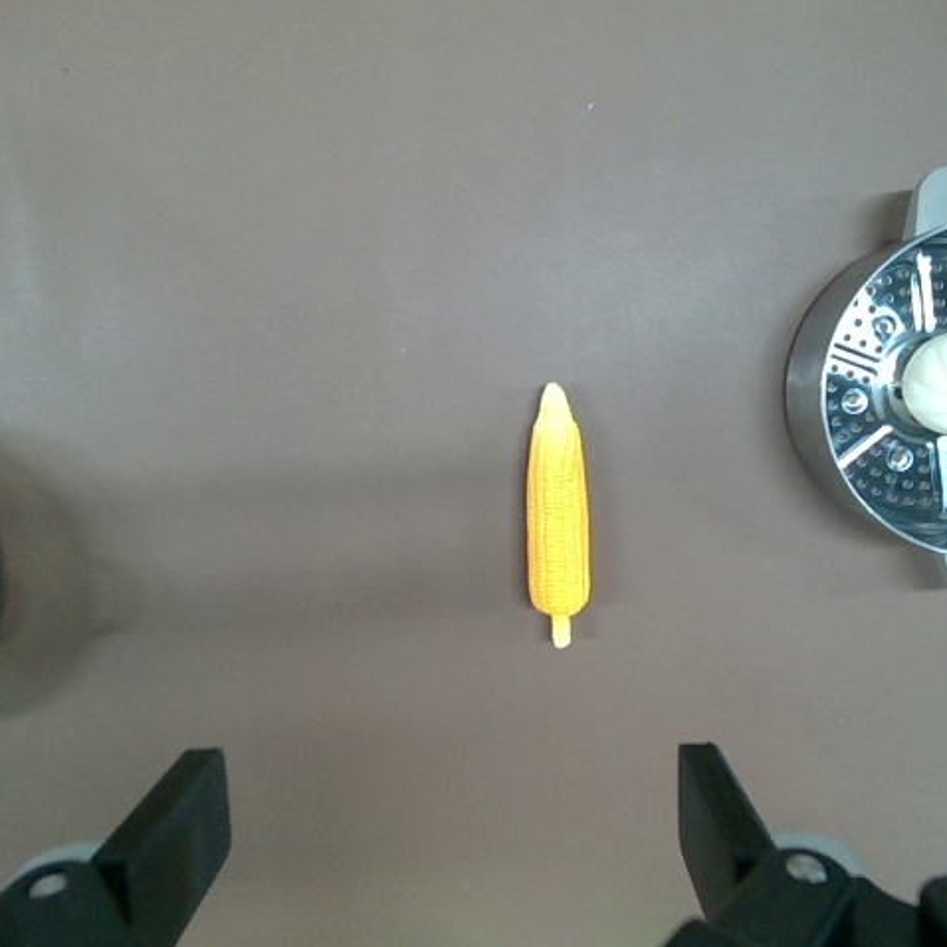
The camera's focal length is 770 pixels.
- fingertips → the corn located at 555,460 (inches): 17.5
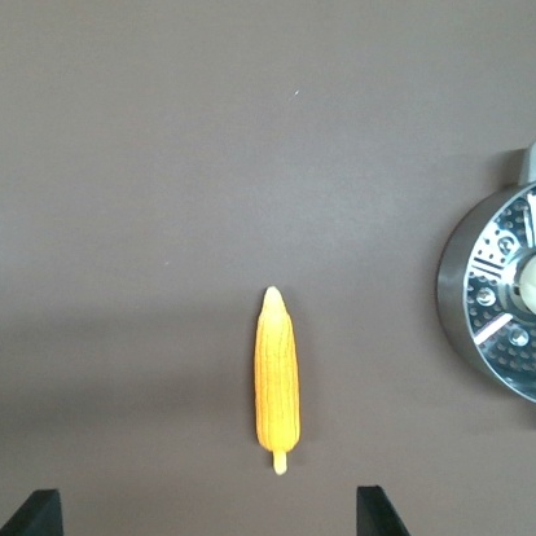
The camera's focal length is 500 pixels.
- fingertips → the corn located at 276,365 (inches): 15.4
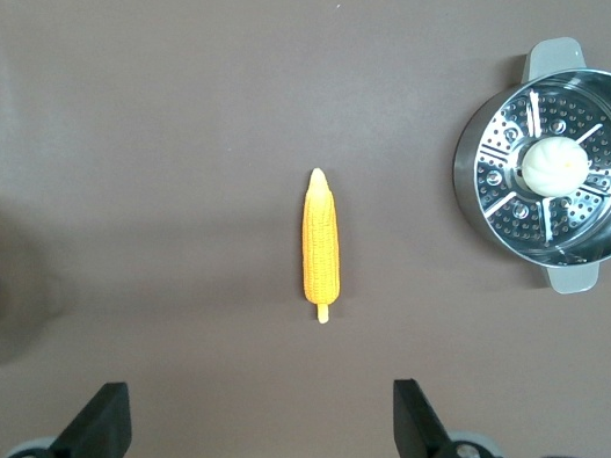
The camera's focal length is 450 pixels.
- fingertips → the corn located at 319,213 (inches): 17.4
